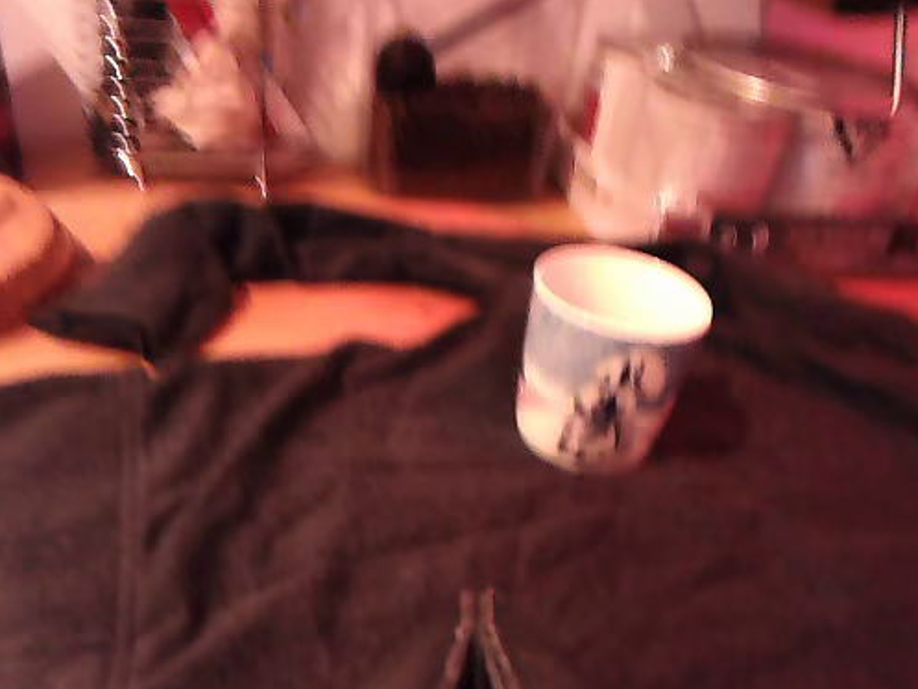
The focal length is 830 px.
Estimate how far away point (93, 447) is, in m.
0.357
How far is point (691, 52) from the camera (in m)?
0.608
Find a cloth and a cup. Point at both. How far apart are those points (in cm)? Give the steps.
Cloth: at (268, 538), depth: about 33.3 cm
Cup: at (606, 359), depth: about 36.4 cm
Difference in the image plane: about 16.0 cm
Depth difference = 36.4 - 33.3 = 3.1 cm
Distance = sqrt(difference in the image plane^2 + depth difference^2) = sqrt(16.0^2 + 3.1^2) = 16.3 cm
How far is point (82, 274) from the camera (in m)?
0.488
